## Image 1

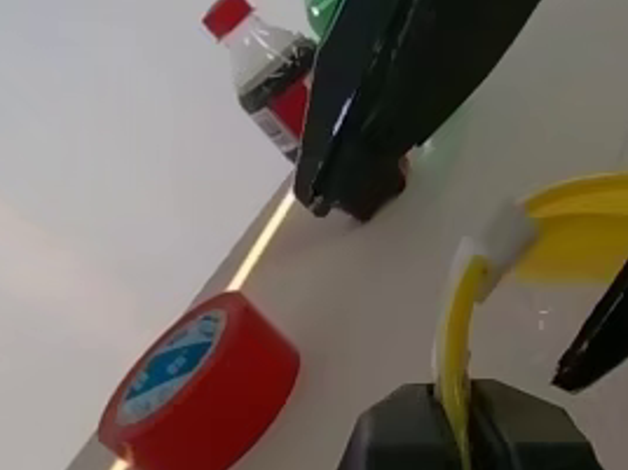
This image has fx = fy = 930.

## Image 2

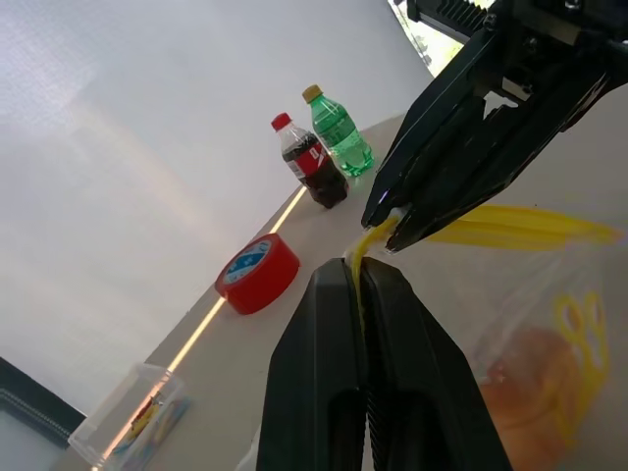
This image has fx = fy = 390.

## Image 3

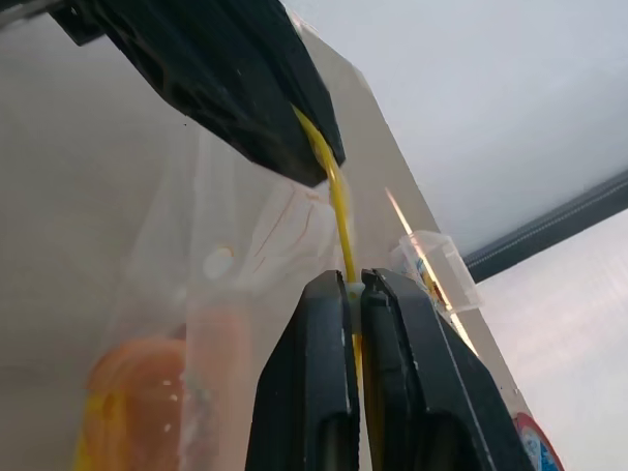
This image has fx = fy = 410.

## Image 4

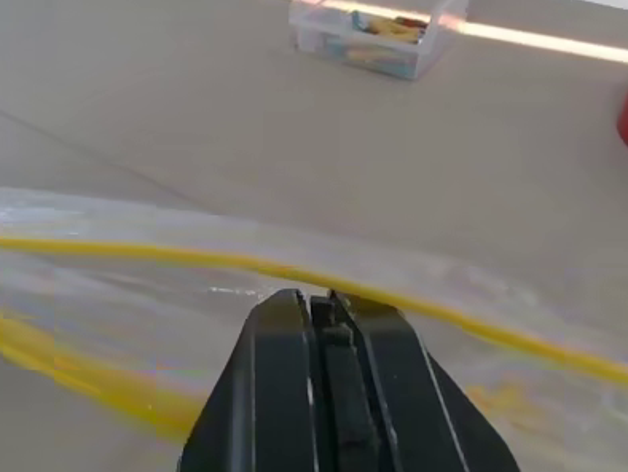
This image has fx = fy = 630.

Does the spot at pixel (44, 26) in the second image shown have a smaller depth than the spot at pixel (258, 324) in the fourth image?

No.

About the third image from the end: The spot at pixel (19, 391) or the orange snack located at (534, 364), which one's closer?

orange snack located at (534, 364)

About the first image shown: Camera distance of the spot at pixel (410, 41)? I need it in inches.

4.2

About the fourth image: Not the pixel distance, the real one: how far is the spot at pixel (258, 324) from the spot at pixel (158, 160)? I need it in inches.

11.2

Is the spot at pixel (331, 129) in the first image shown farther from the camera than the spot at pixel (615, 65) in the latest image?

No.

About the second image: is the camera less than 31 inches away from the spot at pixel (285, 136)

Yes.

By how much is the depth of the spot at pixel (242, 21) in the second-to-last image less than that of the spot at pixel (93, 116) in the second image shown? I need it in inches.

26.8

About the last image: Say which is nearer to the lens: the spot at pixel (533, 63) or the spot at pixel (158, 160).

spot at pixel (158, 160)

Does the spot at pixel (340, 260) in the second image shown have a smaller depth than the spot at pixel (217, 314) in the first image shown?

Yes.

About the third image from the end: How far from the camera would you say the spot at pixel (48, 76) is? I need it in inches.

28.5

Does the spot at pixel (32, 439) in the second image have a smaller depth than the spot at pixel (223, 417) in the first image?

No.

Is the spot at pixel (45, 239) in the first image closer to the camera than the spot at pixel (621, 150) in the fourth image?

No.

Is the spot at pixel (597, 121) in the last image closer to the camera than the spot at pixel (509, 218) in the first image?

No.

